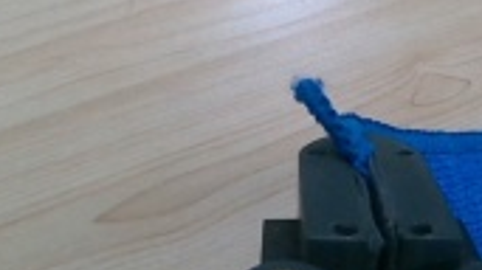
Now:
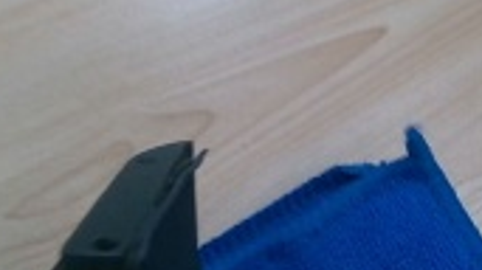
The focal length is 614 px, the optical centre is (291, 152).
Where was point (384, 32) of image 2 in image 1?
out of view
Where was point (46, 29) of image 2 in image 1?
out of view
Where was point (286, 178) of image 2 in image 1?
out of view
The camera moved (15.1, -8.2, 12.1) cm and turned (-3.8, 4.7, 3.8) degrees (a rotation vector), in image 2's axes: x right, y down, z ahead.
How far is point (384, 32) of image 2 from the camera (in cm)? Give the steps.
In image 1: out of view, so can't triangulate
Estimated depth ≈ 21.3 cm
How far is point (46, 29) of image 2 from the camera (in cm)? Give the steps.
In image 1: out of view, so can't triangulate
Estimated depth ≈ 18.6 cm
